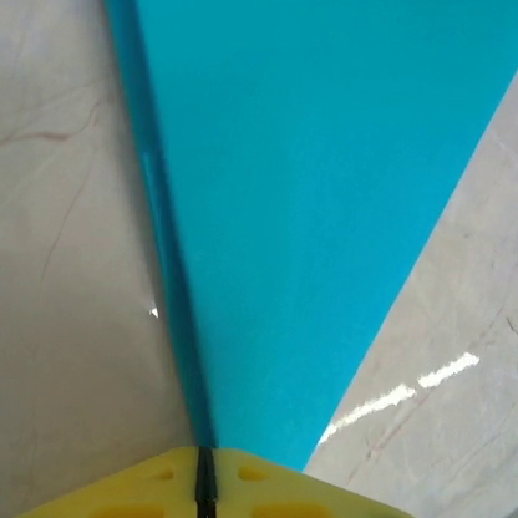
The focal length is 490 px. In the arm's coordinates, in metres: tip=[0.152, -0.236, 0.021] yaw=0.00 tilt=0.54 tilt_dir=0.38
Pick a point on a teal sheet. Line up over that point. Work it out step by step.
Teal sheet: at (310, 121)
Spot straight below the gripper: (188, 453)
Error right in the picture ≈ 0.026 m
Error up in the picture ≈ 0.064 m
Picture right, in the arm's axes = (cos(yaw), sin(yaw)) = (cos(0.00), sin(0.00)) = (1.000, 0.000)
Picture up, in the arm's axes = (-sin(yaw), cos(yaw)) = (0.000, 1.000)
Move = error right × picture right + error up × picture up = 0.026 × (1.000, 0.000) + 0.064 × (0.000, 1.000) = (0.026, 0.064) m
New position = tip + move = (0.152, -0.236) + (0.026, 0.064) = (0.178, -0.172) m
Length of the move = √(0.026² + 0.064²) = 0.069 m
Lined up before moving (within 0.02 m)? 0.069 ≥ 0.02, so no
